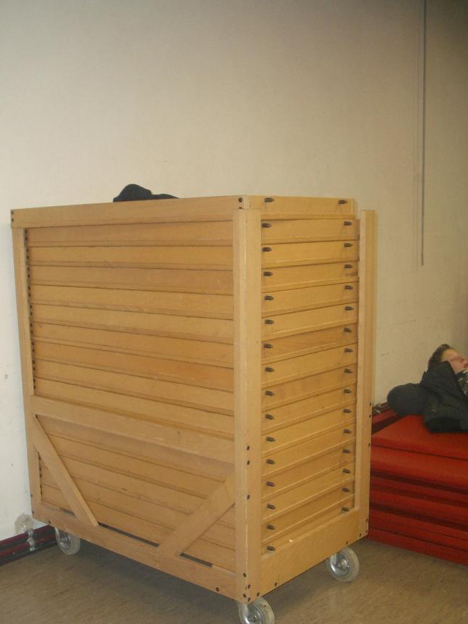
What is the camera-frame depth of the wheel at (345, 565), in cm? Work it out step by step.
Edges: (338, 552), (351, 581)
Actual size across the line of sight: about 13.6 cm
Apparent size = sqrt((351 - 338)^2 + (581 - 552)^2) = 32 px
Focal length: about 760 px
Distance from the camera = focal length * actual size / apparent size = 760 * 13.6 / 32 = 323.0 cm
